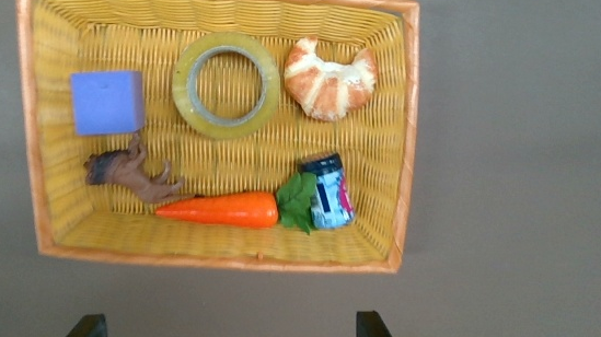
Which way and how far, horizontally and vertically, to line the fingers up with the yellow wicker tray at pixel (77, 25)?
A. right: 18.4 cm, then up: 17.5 cm
B. left: 18.4 cm, then down: 17.5 cm
C. right: 18.4 cm, then down: 17.5 cm
D. left: 18.4 cm, then up: 17.5 cm
D. left: 18.4 cm, then up: 17.5 cm
Which way and how far, horizontally and vertically, to line the fingers up with the tape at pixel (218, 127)?
A. left: 3.1 cm, then down: 6.6 cm
B. right: 3.1 cm, then up: 6.6 cm
C. left: 3.1 cm, then up: 6.6 cm
D. right: 3.1 cm, then down: 6.6 cm
C. left: 3.1 cm, then up: 6.6 cm
Which way and how far, horizontally and vertically, to line the fingers up with the cube at pixel (108, 97)?
A. left: 13.8 cm, then up: 9.6 cm
B. right: 13.8 cm, then up: 9.6 cm
C. left: 13.8 cm, then down: 9.6 cm
D. right: 13.8 cm, then down: 9.6 cm
A. left: 13.8 cm, then up: 9.6 cm
What's the forward offset of the tape from the fingertips along the tool axis?
A. 12.1 cm
B. 28.9 cm
C. 44.7 cm
D. 18.7 cm
B. 28.9 cm
Looking down the gripper's axis, how far ahead of the tips is the cube at pixel (108, 97)?
A. 88.7 cm
B. 49.2 cm
C. 15.1 cm
D. 27.3 cm
D. 27.3 cm
How far away from the fingertips is the carrot at pixel (244, 209)?
A. 31.1 cm
B. 95.1 cm
C. 54.3 cm
A. 31.1 cm
